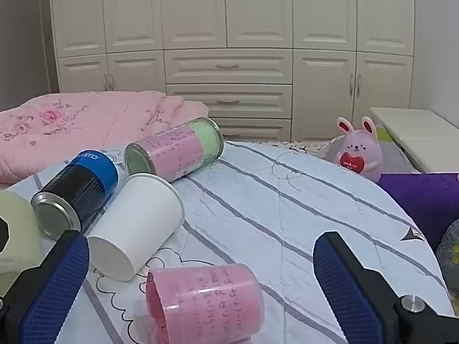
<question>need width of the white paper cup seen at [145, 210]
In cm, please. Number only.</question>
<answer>5.8</answer>
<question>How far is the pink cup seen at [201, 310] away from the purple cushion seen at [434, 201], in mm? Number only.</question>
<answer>674</answer>
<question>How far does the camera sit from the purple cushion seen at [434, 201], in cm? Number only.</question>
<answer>62.2</answer>
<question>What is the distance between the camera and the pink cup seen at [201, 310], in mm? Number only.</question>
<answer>194</answer>
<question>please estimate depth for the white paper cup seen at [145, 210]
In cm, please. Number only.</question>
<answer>30.0</answer>
